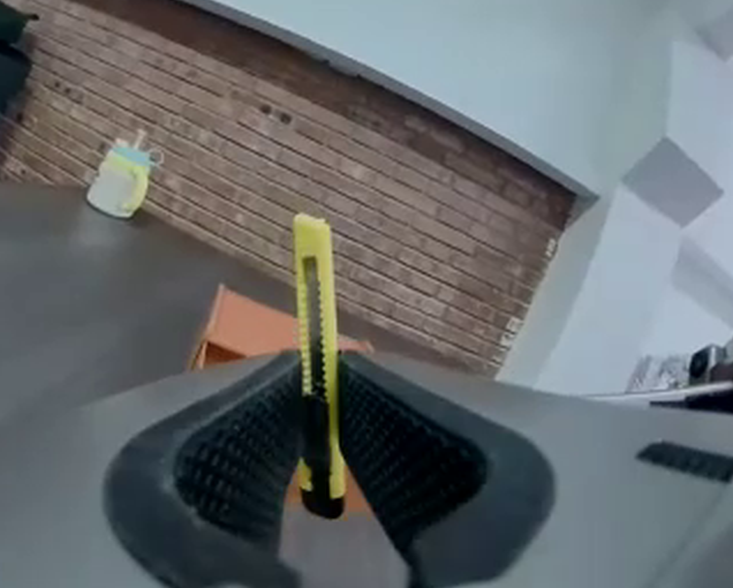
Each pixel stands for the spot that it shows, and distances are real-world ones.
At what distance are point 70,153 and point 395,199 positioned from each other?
114.4cm

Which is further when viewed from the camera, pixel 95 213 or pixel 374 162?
pixel 374 162

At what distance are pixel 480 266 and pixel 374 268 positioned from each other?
14.42 inches

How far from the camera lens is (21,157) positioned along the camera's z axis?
0.839m

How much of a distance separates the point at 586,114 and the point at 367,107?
0.747m

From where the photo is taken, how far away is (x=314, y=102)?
3.156 feet

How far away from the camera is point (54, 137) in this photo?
2.769 ft

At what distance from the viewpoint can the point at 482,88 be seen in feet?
2.984

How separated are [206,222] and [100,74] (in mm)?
672

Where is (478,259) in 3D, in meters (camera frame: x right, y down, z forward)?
(0.379, -0.106, 1.180)

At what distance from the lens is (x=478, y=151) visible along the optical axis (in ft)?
3.560

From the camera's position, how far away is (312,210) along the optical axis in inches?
41.31

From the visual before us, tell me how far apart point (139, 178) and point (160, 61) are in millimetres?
564

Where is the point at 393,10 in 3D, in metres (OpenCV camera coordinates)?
(0.107, -0.820, 0.806)

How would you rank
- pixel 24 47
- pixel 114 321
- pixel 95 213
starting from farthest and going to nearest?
1. pixel 24 47
2. pixel 95 213
3. pixel 114 321

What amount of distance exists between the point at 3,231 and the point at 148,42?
91.5cm

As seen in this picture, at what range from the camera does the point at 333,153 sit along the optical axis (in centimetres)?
101.4

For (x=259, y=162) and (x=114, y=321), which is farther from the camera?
(x=259, y=162)

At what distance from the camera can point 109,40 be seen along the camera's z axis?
78.2 centimetres

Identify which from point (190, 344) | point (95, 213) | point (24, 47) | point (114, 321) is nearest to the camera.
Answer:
point (114, 321)

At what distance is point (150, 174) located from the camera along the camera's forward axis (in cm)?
93.9

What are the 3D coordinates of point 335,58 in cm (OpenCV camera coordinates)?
(-7.7, -68.3, 85.9)

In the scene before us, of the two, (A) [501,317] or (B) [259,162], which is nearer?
(B) [259,162]
